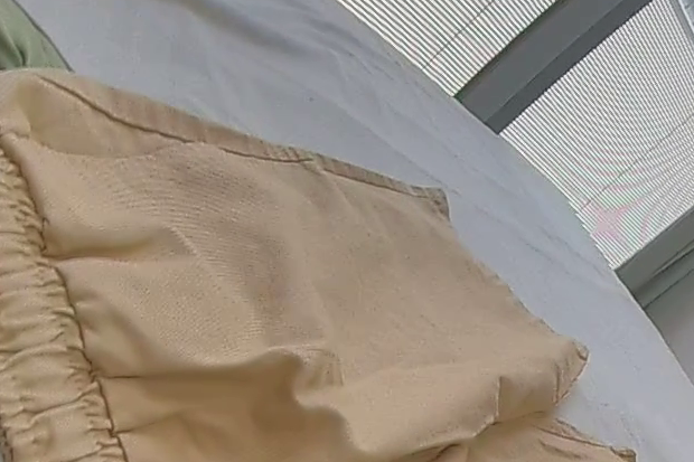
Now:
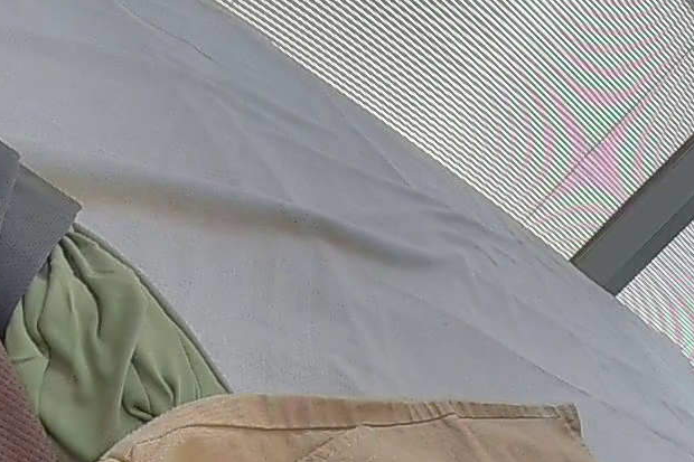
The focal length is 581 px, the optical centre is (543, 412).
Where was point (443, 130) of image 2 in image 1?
out of view
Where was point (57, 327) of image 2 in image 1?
out of view
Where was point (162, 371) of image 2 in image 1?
[13, 40]
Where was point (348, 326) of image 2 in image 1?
[208, 78]
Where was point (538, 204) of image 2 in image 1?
[419, 35]
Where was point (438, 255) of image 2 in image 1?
[307, 49]
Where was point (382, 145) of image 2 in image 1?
out of view
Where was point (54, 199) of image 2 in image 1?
out of view
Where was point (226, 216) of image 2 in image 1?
out of view
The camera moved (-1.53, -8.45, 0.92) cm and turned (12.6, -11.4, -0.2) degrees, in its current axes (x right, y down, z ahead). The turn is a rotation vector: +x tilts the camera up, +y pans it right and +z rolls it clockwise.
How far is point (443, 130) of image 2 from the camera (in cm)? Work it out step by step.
Same point in image 1: out of view, so can't triangulate
Estimated depth ≈ 118.4 cm
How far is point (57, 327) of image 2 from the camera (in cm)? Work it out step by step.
Same point in image 1: out of view, so can't triangulate
Estimated depth ≈ 16.6 cm
